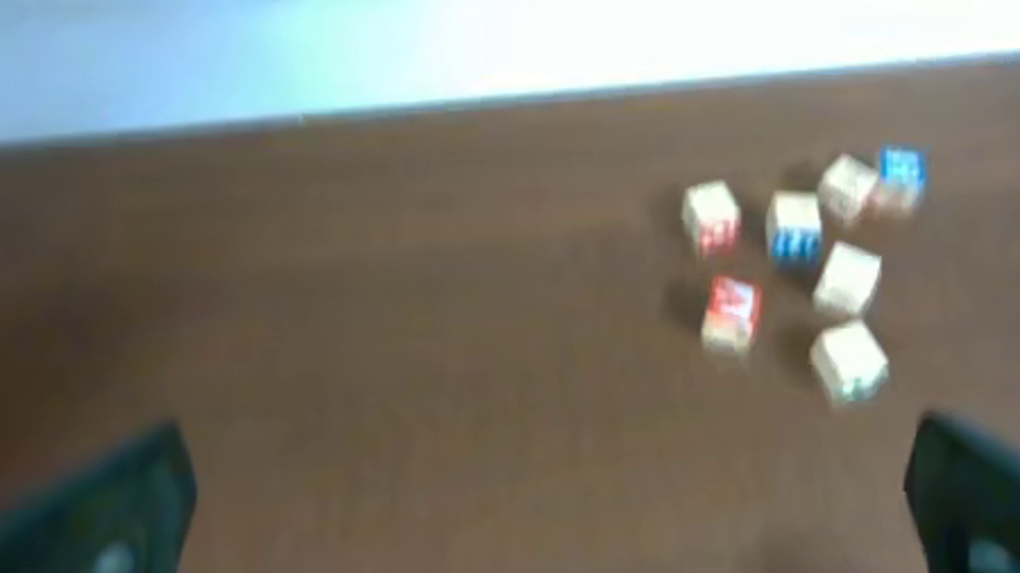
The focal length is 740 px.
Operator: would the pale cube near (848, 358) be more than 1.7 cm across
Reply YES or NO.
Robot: YES
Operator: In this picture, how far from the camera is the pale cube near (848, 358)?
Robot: 43.8 cm
